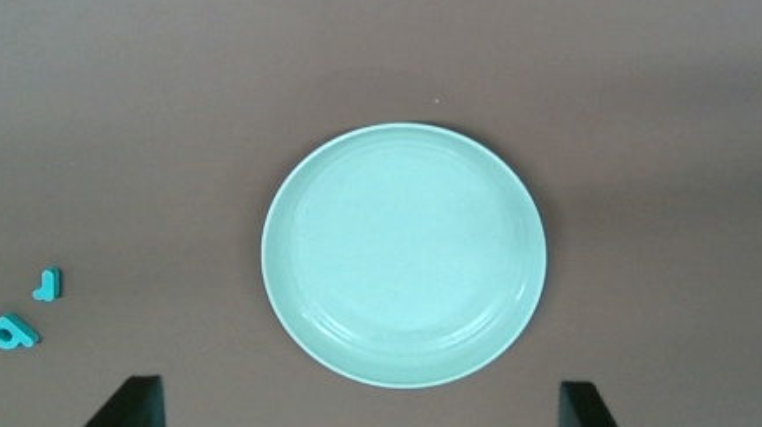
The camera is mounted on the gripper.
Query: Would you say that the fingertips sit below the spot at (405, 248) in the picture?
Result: Yes.
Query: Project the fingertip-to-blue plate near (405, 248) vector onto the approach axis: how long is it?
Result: 0.323m.
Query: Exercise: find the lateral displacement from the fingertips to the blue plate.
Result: Right 0.009m.
